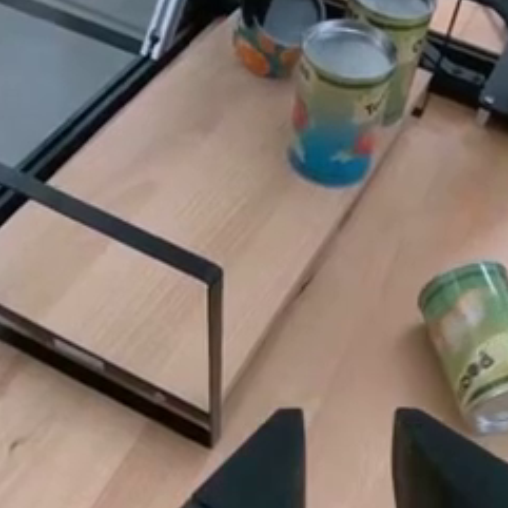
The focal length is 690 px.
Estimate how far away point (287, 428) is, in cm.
9.5
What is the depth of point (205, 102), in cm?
56.3
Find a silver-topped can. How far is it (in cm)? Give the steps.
Pixel: (344, 70)
Endpoints: (318, 183), (357, 21)
Size in pixels = √((357 − 318)² + (183 − 21)²) = 167 px
True size ≈ 11.5 cm
Distance from the camera = focal length × true size / size in pixels = 690 × 11.5 / 167 = 47.5 cm
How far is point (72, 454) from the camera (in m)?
0.426
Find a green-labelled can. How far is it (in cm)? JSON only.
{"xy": [494, 363], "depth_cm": 41.9}
